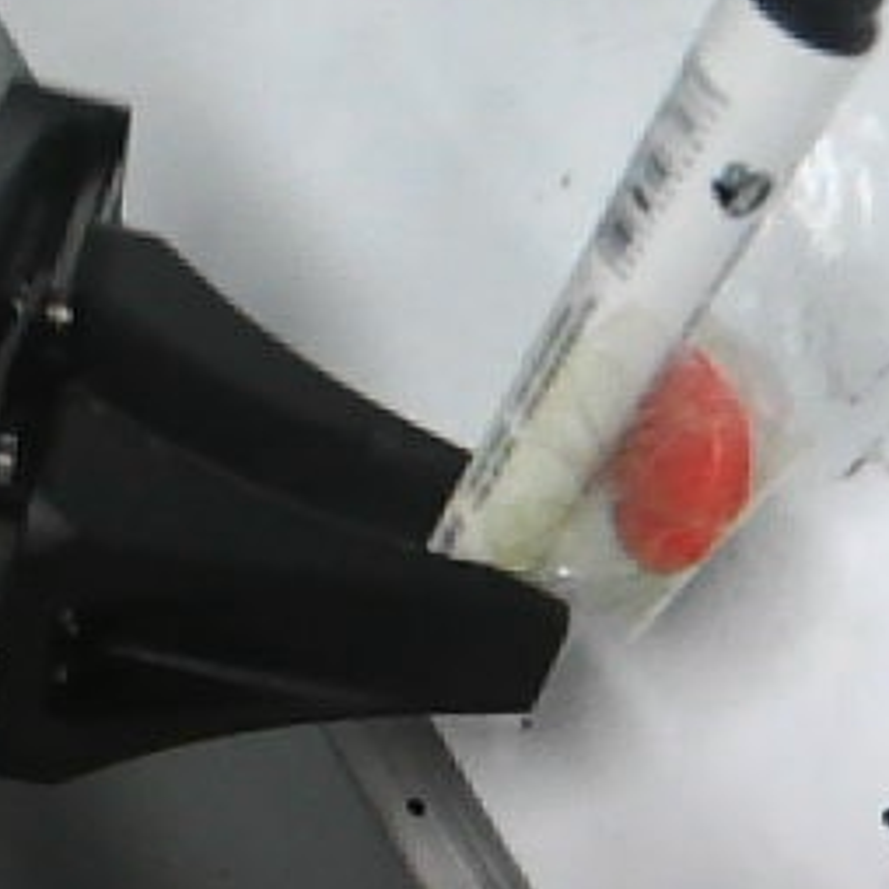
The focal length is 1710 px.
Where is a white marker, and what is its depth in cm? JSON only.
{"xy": [771, 64], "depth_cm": 17.4}
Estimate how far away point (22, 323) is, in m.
0.209
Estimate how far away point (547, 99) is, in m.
0.299
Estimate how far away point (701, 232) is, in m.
0.191
